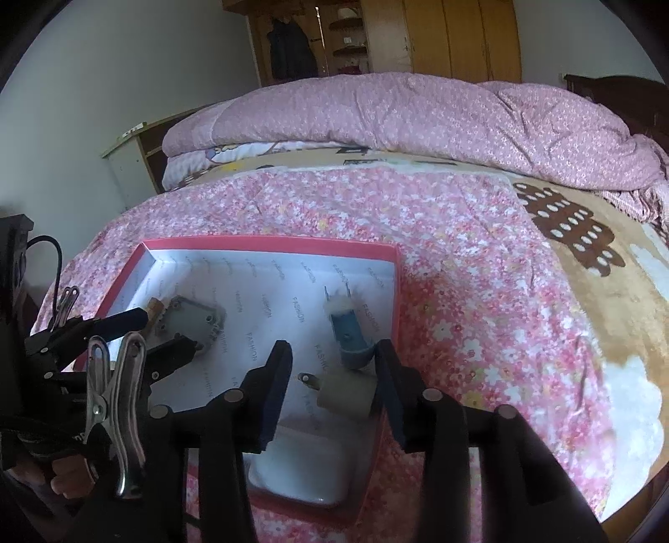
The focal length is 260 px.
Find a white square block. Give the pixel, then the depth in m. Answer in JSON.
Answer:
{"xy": [301, 472], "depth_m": 0.105}

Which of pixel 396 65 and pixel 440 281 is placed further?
pixel 396 65

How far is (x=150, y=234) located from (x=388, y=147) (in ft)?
1.694

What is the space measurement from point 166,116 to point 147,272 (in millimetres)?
1989

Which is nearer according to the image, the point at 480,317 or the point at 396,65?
the point at 480,317

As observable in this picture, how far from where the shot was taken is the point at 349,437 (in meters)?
0.128

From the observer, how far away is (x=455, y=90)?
1.444 feet

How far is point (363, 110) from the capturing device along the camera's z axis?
51.3 cm

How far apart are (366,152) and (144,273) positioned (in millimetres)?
511

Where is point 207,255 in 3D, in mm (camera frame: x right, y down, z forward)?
(-123, -25, 228)

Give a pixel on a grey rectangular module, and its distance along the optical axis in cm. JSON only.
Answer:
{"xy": [192, 317], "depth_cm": 18.7}

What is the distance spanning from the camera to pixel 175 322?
188 millimetres

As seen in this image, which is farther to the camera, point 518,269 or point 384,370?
point 518,269

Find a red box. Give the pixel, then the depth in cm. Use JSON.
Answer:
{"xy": [268, 242], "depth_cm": 20.1}

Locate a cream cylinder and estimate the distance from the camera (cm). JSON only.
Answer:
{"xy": [345, 394], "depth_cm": 12.2}

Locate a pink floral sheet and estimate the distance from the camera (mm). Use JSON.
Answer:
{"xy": [460, 271], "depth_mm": 205}

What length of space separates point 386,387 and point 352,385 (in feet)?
0.110

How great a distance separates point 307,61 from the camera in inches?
86.58

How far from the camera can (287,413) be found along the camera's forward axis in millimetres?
143

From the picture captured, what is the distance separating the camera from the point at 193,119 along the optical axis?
2.145 feet

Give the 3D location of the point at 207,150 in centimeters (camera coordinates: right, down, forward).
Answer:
(-40.0, -41.1, 66.1)

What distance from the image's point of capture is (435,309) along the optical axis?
0.155 m
